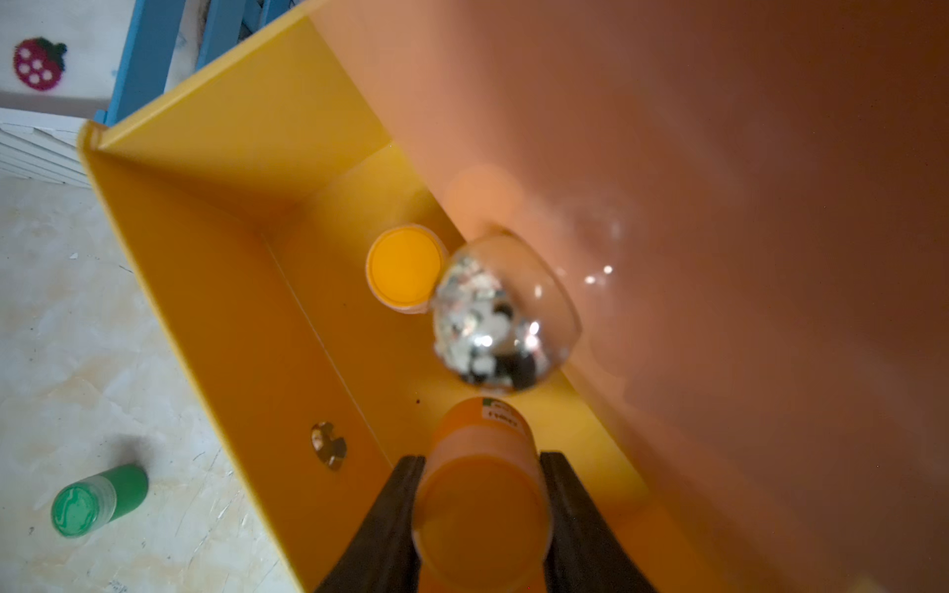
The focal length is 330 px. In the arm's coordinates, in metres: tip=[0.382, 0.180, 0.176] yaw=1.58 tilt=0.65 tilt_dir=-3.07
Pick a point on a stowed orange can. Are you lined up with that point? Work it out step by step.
Stowed orange can: at (482, 532)
Where the gripper would land if it went straight down: (480, 480)
Error right in the image ≈ 0.002 m
Error up in the image ≈ -0.002 m
Image right, in the arm's axes = (cos(yaw), sin(yaw)) = (cos(1.58), sin(1.58)) = (-0.009, 1.000)
Image up, in the arm's axes = (-sin(yaw), cos(yaw)) = (-1.000, -0.009)
Move = error right * image right + error up * image up = 0.002 * (-0.009, 1.000) + (-0.002) * (-1.000, -0.009) = (0.002, 0.002) m
New position = tip + move = (0.382, 0.180) + (0.002, 0.002) = (0.384, 0.182) m
Distance to move = sqrt(0.002^2 + 0.002^2) = 0.003 m
Lined up (within 0.02 m)? 0.003 < 0.02, so yes
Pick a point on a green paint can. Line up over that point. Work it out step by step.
Green paint can: at (104, 497)
Where the gripper would land if it went straight down: (480, 480)
Error right in the image ≈ -0.265 m
Error up in the image ≈ -0.060 m
Image right, in the arm's axes = (cos(yaw), sin(yaw)) = (cos(1.58), sin(1.58)) = (-0.009, 1.000)
Image up, in the arm's axes = (-sin(yaw), cos(yaw)) = (-1.000, -0.009)
Move = error right * image right + error up * image up = -0.265 * (-0.009, 1.000) + (-0.060) * (-1.000, -0.009) = (0.062, -0.264) m
New position = tip + move = (0.382, 0.180) + (0.062, -0.264) = (0.444, -0.084) m
Distance to move = sqrt(0.062^2 + (-0.264)^2) = 0.271 m
Lined up already (within 0.02 m)? 0.271 >= 0.02, so no
